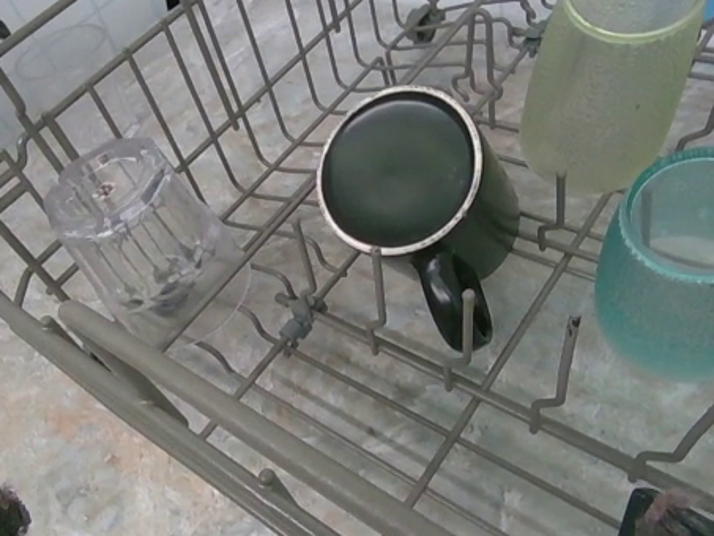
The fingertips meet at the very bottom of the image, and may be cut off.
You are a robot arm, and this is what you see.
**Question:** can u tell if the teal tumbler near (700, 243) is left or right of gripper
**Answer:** right

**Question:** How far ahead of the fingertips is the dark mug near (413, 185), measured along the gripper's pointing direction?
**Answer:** around 20.4 centimeters

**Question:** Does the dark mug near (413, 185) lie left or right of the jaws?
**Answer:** right

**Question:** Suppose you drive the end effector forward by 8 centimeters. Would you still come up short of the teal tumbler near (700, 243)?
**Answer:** yes

